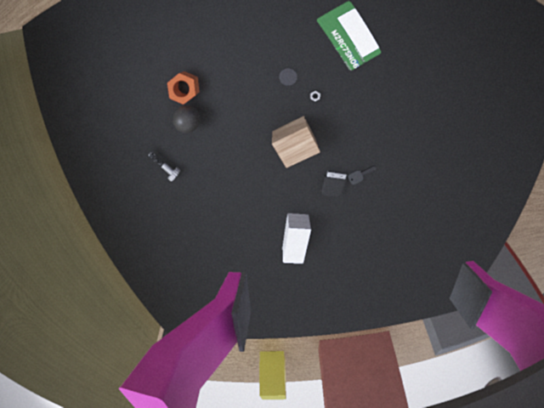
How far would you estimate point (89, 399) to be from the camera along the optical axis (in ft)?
1.296

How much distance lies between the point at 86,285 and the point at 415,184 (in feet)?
2.476

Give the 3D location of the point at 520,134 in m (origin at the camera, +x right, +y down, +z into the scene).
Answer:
(0.500, -0.142, 0.346)

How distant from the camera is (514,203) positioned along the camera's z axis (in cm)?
44.9

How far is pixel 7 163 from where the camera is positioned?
11.75 inches

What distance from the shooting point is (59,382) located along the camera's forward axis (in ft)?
1.086

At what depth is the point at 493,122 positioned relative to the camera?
341 millimetres

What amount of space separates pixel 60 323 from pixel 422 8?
859mm

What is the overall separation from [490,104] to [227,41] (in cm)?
44.5

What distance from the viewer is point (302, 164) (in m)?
0.410

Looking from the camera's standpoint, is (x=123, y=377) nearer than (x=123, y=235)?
No

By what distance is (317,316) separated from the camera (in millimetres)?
692

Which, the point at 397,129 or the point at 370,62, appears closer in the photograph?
the point at 370,62

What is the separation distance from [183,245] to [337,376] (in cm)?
255.6

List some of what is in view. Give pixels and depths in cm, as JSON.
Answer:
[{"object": "bolt", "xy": [166, 167], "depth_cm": 39.6}, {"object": "block", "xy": [294, 142], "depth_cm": 33.8}, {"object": "key", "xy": [359, 175], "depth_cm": 41.6}, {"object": "nut", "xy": [314, 99], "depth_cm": 34.1}, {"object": "card", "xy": [349, 35], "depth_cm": 28.8}, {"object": "coin", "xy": [288, 76], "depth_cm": 32.7}]

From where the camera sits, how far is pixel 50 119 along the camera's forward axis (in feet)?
1.140

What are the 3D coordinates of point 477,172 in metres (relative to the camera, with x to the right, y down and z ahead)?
(0.405, -0.064, 0.405)

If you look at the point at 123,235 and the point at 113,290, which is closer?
the point at 123,235
